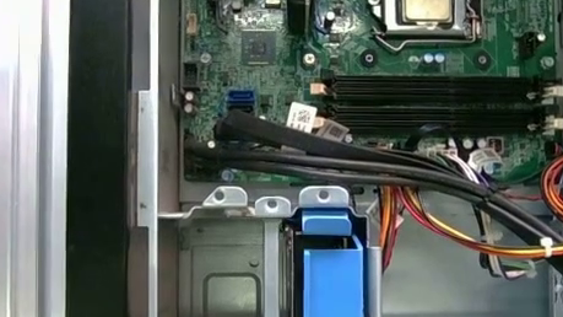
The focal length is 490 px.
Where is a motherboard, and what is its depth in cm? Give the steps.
Pixel: (388, 22)
Opposite edges: (183, 38), (556, 38)
Span in pixels = 556 − 183 = 373 px
Actual span ≈ 24.4 cm
Distance = focal length × actual span ÷ span in pixels = 490 × 24.4 ÷ 373 = 32.1 cm
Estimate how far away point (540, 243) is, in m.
0.228
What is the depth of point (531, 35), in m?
0.309
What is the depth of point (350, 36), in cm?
31.2
